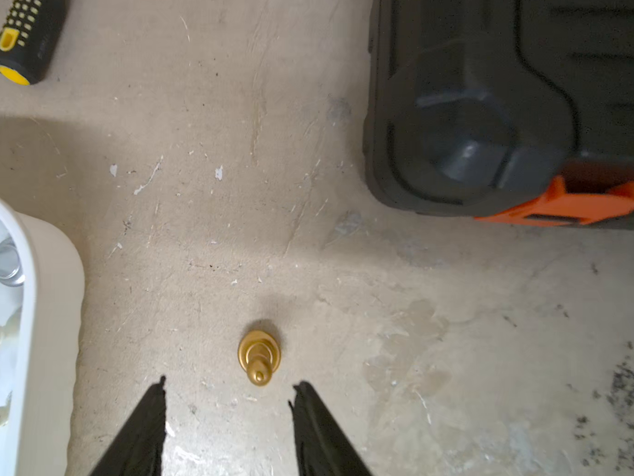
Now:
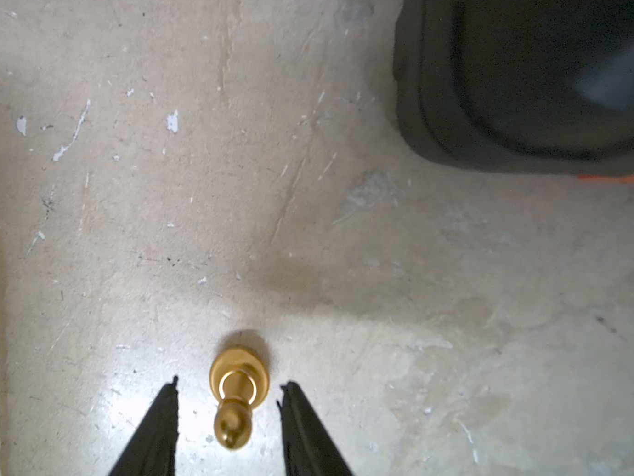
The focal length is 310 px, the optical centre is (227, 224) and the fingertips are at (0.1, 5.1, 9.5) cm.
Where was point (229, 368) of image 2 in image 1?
[252, 342]
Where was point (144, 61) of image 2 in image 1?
[201, 133]
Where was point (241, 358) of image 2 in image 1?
[261, 336]
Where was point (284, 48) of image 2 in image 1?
[294, 131]
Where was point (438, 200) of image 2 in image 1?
[395, 232]
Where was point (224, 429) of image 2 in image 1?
[253, 371]
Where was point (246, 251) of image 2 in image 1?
[266, 262]
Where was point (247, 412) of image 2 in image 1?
[270, 366]
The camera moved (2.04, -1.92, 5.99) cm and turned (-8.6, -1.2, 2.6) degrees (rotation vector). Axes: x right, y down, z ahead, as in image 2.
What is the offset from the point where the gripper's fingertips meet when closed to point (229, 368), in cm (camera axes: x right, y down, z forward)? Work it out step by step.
Same point in image 1: (252, 342)
Lens distortion: small
Without the rotation = (252, 342) rotated by (8.6, 1.2, -2.6) degrees = (261, 290)
Shift in y = 290 - 368 = -78 px
Pixels from centre = 290 - 224 = 66 px
Depth = (focal length * move down - pixels from centre * move ahead) / shift = (310 * (-1.92) - 66 * 5.99) / (-78) = (-595.2 - 395.34) / (-78) = -990.54 / (-78) = 12.7 cm
Right of the camera ~ 0.1 cm
Down from the camera ~ 5.5 cm
From the fingertips = (right, down, depth) - fingertips = (0.1, 5.5, 12.7) - (0.1, 5.1, 9.5) = (0.0, 0.4, 3.2) cm
Between the fingers? no
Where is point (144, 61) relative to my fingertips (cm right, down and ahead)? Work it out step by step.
Same point in image 1: (201, 133)
Lens distortion: small
Without the rotation = (201, 133) rotated by (8.6, 1.2, -2.6) degrees = (201, 81)
Shift in x = 201 - 144 = 57 px
Pixels from centre = 201 - 227 = -26 px
Depth = (focal length * move right - pixels from centre * move ahead) / shift = (310 * 2.04 - (-26) * 5.99) / 57 = (632.4 - (-155.74)) / 57 = 788.14 / 57 = 13.8 cm
Right of the camera ~ -3.7 cm
Down from the camera ~ -6.7 cm
From the fingertips = (right, down, depth) - fingertips = (-3.7, -6.7, 13.8) - (0.1, 5.1, 9.5) = (-3.8, -11.8, 4.3) cm
Between the fingers? no
